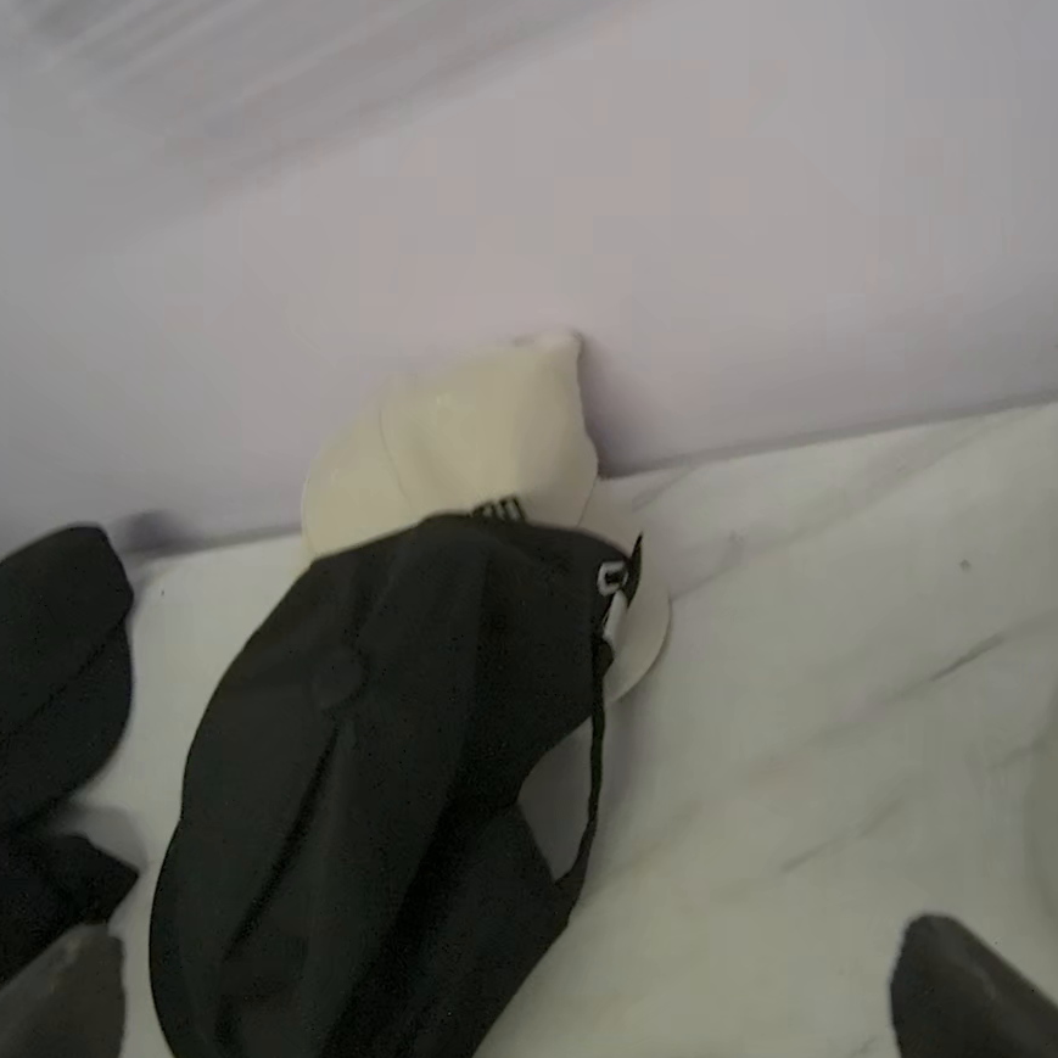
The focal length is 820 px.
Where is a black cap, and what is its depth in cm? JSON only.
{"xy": [357, 905], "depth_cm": 22.5}
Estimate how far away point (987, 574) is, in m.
0.311
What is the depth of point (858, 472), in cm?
36.8
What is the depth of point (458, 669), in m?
0.257
